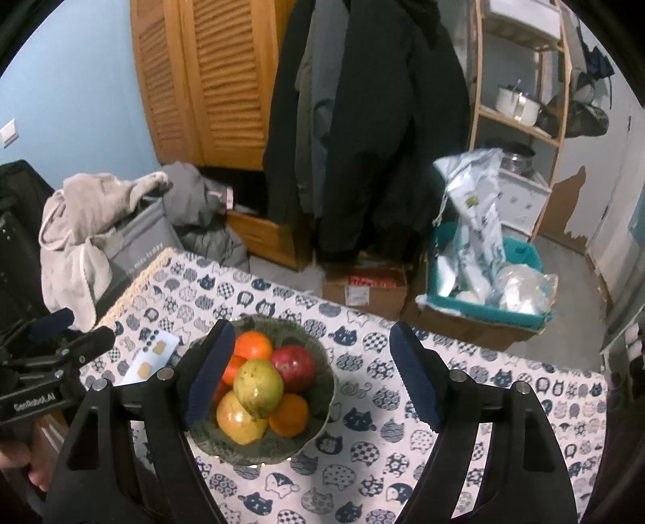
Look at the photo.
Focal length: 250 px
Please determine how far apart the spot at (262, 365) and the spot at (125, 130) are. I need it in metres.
1.156 metres
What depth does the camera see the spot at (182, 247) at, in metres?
0.635 metres
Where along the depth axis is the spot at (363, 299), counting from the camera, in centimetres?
74.6 centimetres
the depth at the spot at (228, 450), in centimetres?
27.2 centimetres
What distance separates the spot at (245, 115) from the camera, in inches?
24.9 inches
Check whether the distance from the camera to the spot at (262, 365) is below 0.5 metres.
Yes
